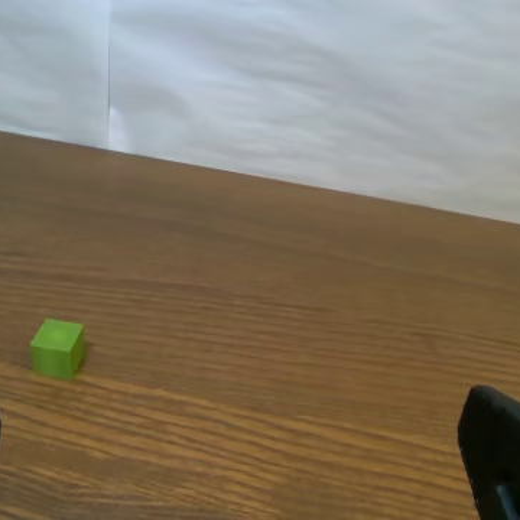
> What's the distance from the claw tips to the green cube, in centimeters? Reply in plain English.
Looks like 23.5 cm.
